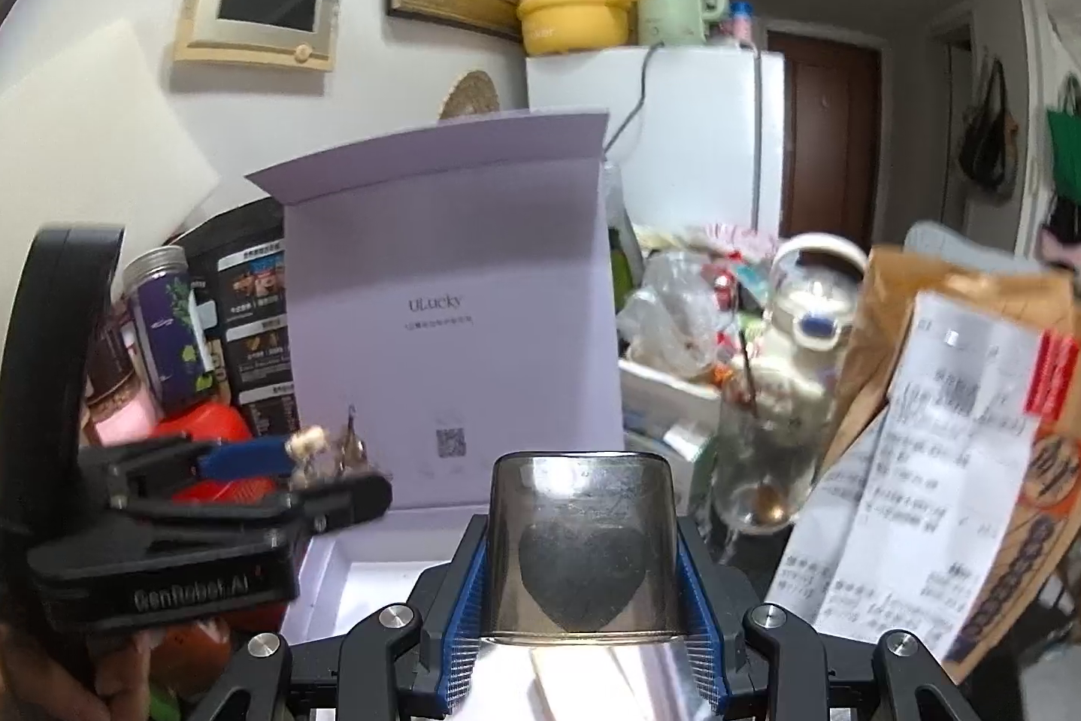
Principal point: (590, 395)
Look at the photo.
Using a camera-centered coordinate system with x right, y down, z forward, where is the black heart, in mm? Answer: (0, 37, 94)
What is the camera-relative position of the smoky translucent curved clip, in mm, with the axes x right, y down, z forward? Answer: (0, 28, 99)
